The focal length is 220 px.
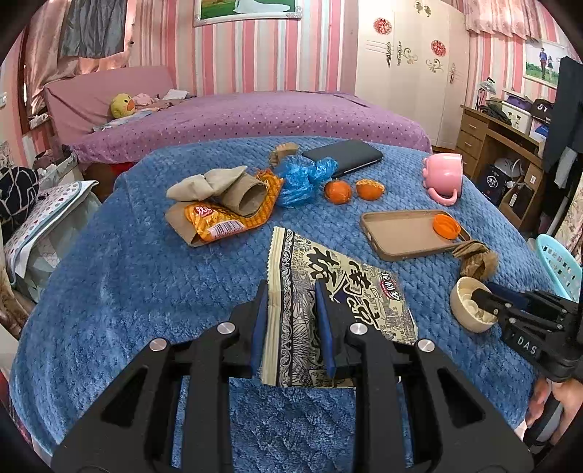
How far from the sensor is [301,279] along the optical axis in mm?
125

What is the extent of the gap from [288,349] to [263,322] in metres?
0.020

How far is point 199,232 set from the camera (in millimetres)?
190

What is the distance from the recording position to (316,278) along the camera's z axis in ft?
0.424

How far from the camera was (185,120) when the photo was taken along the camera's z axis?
0.913 meters

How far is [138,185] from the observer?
0.299 meters

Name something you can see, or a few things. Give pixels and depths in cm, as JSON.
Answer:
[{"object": "blue blanket", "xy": [127, 284], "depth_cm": 16.6}, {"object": "snack bag", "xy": [338, 291], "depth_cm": 13.3}]

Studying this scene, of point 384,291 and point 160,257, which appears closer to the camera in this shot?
point 384,291

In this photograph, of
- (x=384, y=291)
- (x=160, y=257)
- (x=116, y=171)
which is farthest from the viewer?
(x=116, y=171)

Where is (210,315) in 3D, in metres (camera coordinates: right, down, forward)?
(-0.061, 0.064, 0.154)

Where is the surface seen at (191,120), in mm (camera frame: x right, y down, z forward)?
(-471, -524, 899)

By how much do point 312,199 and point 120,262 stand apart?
9.28 inches

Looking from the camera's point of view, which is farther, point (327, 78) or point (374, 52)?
point (327, 78)

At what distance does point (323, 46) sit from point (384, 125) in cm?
211.5

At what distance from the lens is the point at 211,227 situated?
0.200 metres

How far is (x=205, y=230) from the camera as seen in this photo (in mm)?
194

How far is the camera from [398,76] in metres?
1.803

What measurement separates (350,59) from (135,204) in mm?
2684
